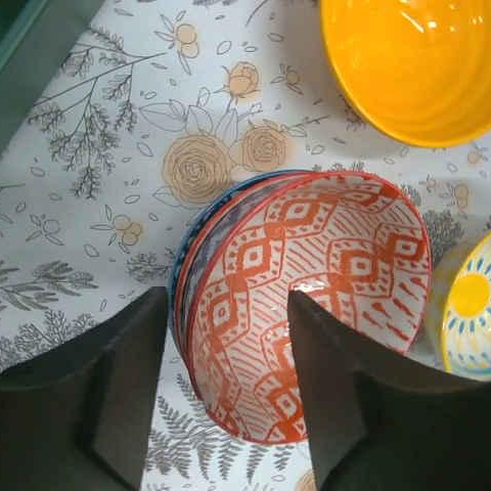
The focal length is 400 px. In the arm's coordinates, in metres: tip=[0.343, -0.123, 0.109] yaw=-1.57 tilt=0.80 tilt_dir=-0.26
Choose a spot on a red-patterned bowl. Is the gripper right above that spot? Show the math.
Red-patterned bowl: pixel (339, 237)
Going straight down, the gripper lands at: (209, 282)
Gap right in the picture: about 0.066 m
Gap up in the picture: about 0.019 m
Picture right, in the arm's axes = (cos(yaw), sin(yaw)) = (cos(-1.57), sin(-1.57)) = (0.001, -1.000)
Picture up, in the arm's axes = (-sin(yaw), cos(yaw)) = (1.000, 0.001)
Move = gap right * picture right + gap up * picture up = 0.066 * (0.001, -1.000) + 0.019 * (1.000, 0.001) = (0.019, -0.066) m
Target = tip + move = (0.343, -0.123) + (0.019, -0.066) = (0.362, -0.189) m
Distance to move = sqrt(0.019^2 + (-0.066)^2) = 0.069 m
Lined up (within 0.02 m)? 0.069 >= 0.02, so no
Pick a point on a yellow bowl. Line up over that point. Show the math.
Yellow bowl: pixel (435, 71)
Going straight down, the gripper lands at: (209, 282)
Gap right in the picture: about 0.140 m
Gap up in the picture: about 0.112 m
Picture right, in the arm's axes = (cos(yaw), sin(yaw)) = (cos(-1.57), sin(-1.57)) = (0.001, -1.000)
Picture up, in the arm's axes = (-sin(yaw), cos(yaw)) = (1.000, 0.001)
Move = gap right * picture right + gap up * picture up = 0.140 * (0.001, -1.000) + 0.112 * (1.000, 0.001) = (0.112, -0.140) m
Target = tip + move = (0.343, -0.123) + (0.112, -0.140) = (0.455, -0.263) m
Distance to move = sqrt(0.112^2 + (-0.140)^2) = 0.179 m
Lined up before moving (within 0.02 m)? 0.179 >= 0.02, so no
